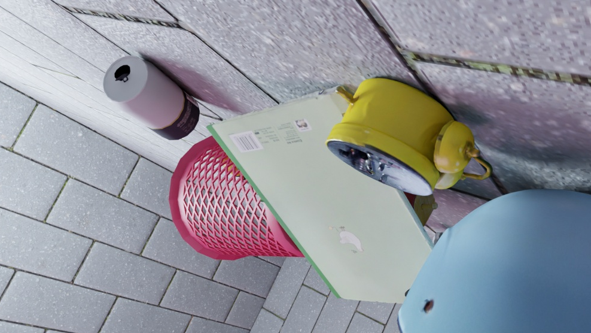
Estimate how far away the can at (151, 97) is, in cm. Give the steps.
Endpoints: (110, 64), (191, 132)
Actual size ≈ 12.7 cm
Size in pixels = √((191 − 110)² + (132 − 64)²) = 106 px
Focal length ≈ 550 px
Distance from the camera = focal length × actual size ÷ size in pixels = 550 × 12.7 ÷ 106 = 65.9 cm
